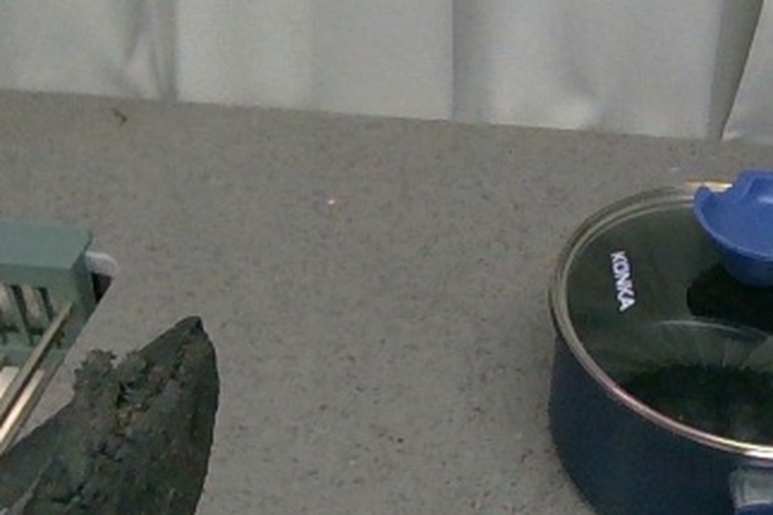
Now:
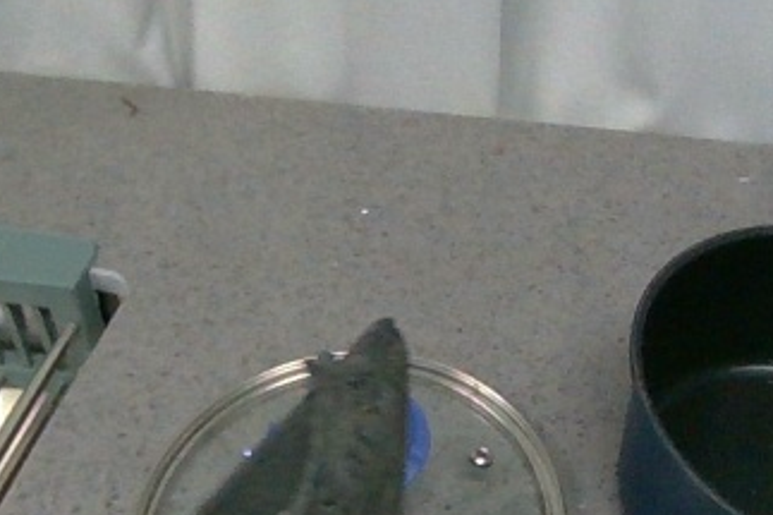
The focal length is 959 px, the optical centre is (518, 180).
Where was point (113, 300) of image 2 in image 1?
[105, 280]
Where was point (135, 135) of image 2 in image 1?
[124, 140]
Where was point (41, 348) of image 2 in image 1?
[41, 328]
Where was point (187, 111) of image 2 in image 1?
[172, 119]
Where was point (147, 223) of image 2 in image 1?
[135, 214]
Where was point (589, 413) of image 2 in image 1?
[527, 362]
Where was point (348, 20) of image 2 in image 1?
[315, 33]
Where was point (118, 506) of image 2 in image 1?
hidden
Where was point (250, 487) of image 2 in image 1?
on the gripper
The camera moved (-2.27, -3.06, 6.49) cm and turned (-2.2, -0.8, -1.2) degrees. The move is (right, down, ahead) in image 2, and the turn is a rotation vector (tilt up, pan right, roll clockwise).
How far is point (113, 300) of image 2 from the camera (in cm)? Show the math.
In image 1: (105, 280)
Lens distortion: small
With the camera's turn undone = (105, 280) rotated by (2.2, 0.8, 1.2) degrees = (120, 234)
Shift in y = 234 − 300 = -66 px
Pixels from centre = 234 − 180 = 54 px
Depth = (focal length × move down − pixels from centre × move ahead) ÷ shift = (959 × (-3.06) − 54 × 6.49) ÷ (-66) = (-2934.54 − 350.46) ÷ (-66) = -3285 ÷ (-66) = 49.8 cm
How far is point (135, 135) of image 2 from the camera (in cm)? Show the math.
In image 1: (124, 140)
Lens distortion: small
With the camera's turn undone = (124, 140) rotated by (2.2, 0.8, 1.2) degrees = (140, 95)
Shift in y = 95 − 135 = -40 px
Pixels from centre = 95 − 180 = -85 px
Depth = (focal length × move down − pixels from centre × move ahead) ÷ shift = (959 × (-3.06) − (-85) × 6.49) ÷ (-40) = (-2934.54 − (-551.65)) ÷ (-40) = -2382.89 ÷ (-40) = 59.6 cm
